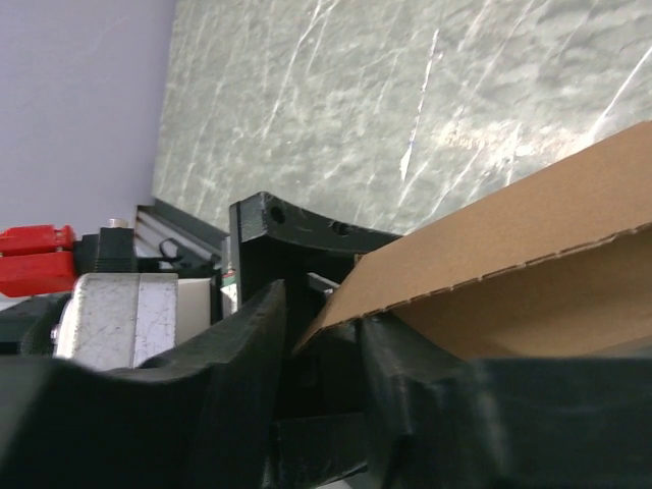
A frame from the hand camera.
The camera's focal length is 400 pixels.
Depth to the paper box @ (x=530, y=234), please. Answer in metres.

The z-distance from the camera to the paper box @ (x=530, y=234) is 0.100m.

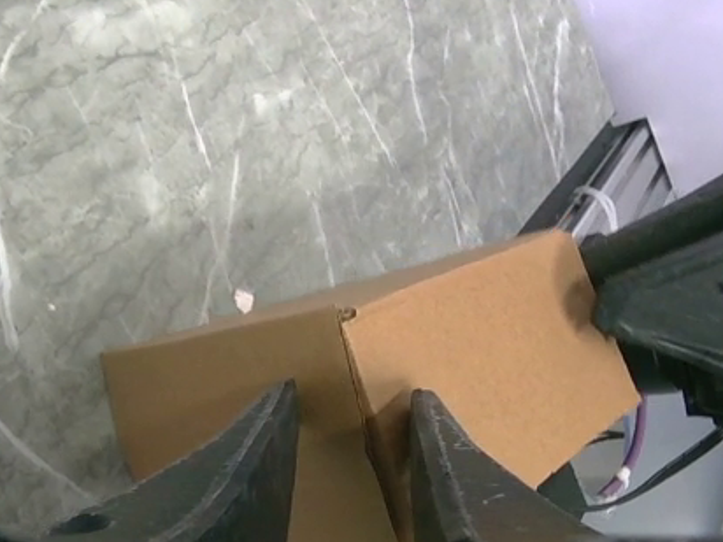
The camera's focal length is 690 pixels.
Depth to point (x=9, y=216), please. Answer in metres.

The z-distance from the camera to point (x=9, y=216) is 0.196m.

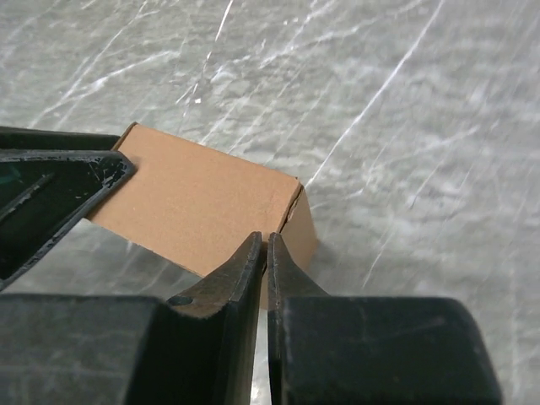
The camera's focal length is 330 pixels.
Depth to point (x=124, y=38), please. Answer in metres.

The z-distance from the camera to point (x=124, y=38) is 0.371m.

